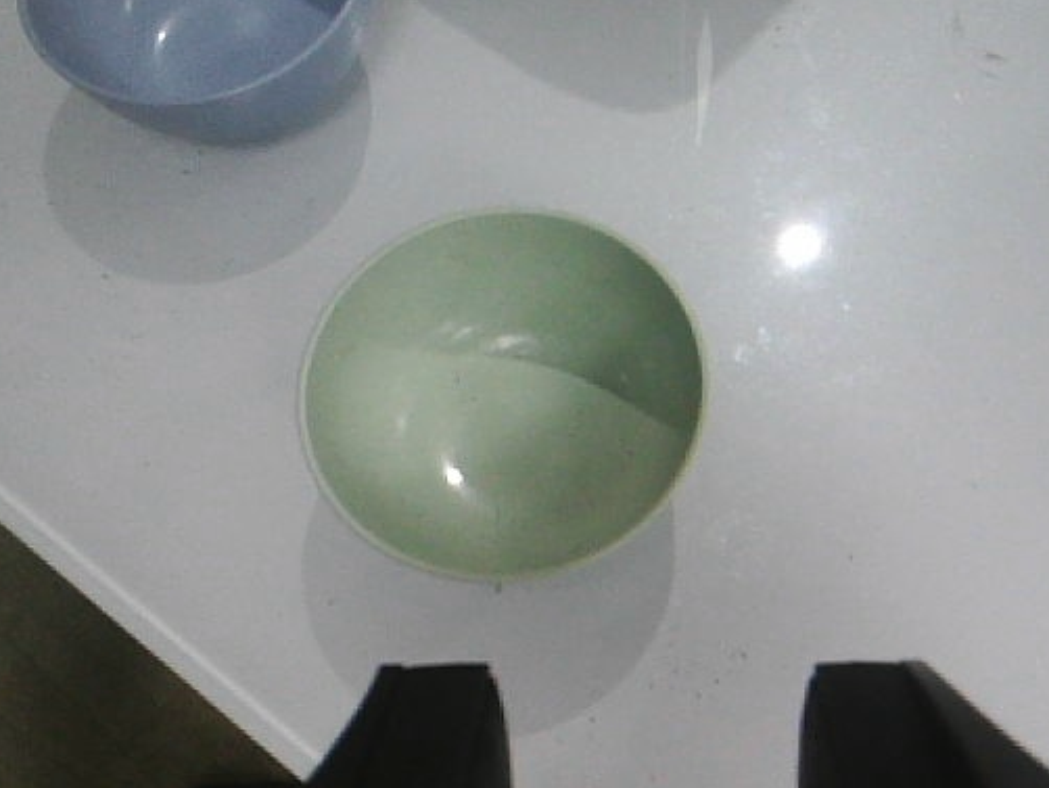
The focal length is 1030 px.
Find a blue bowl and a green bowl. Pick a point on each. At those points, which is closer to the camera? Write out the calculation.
Blue bowl: at (220, 65), depth ≈ 44.8 cm
Green bowl: at (502, 385), depth ≈ 39.5 cm
Comparison: 39.5 < 44.8
Closer: green bowl
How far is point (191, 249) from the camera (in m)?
0.42
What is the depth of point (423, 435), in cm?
38.1
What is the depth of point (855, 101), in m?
0.44
